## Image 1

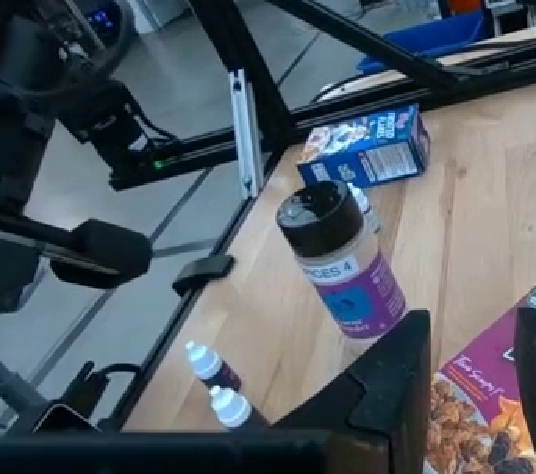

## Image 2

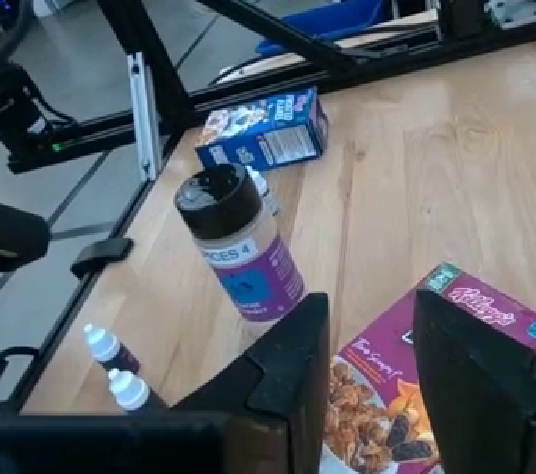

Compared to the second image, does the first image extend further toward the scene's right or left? left
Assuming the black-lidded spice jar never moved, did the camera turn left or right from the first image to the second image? right
